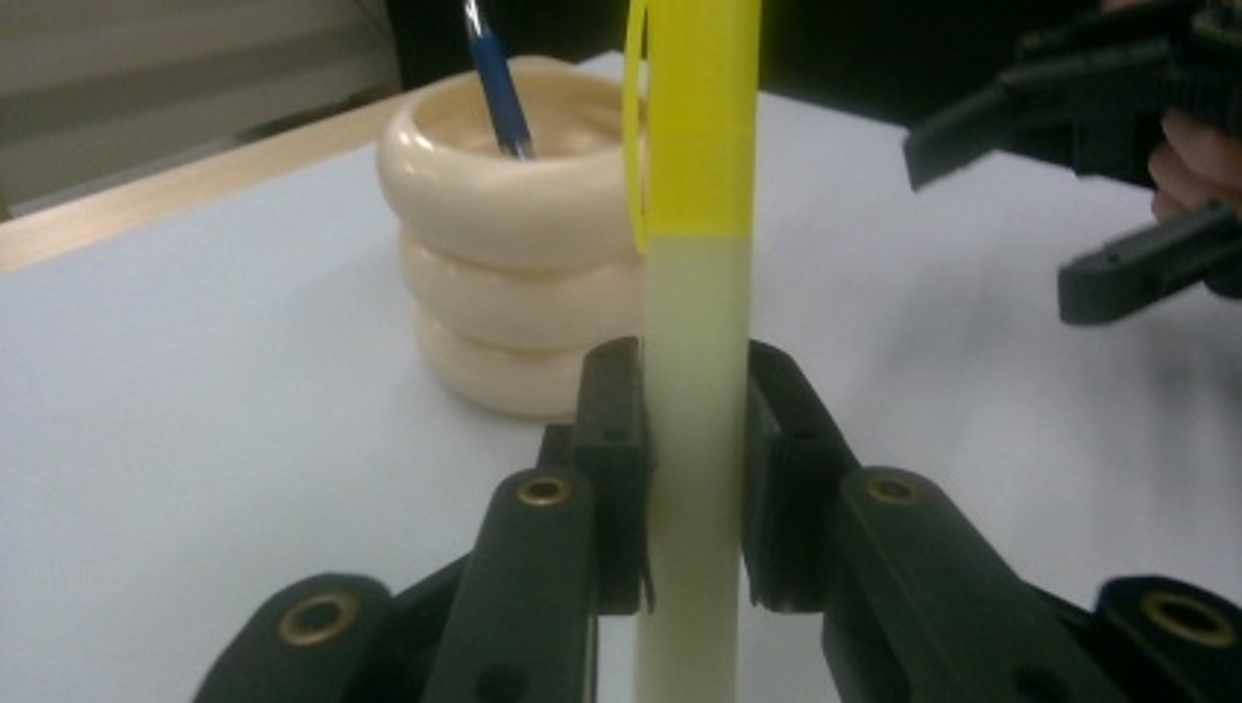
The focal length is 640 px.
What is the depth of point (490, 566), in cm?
6.0
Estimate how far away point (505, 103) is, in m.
0.22
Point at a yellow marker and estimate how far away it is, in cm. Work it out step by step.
Location: (695, 364)
Edge pixels: (643, 349), (748, 353)
Span in pixels = sqrt((748 - 643)^2 + (353 - 349)^2) = 105 px
True span: about 1.5 cm
Depth = focal length * true span / span in pixels = 640 * 1.5 / 105 = 9.1 cm
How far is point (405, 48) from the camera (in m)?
1.43
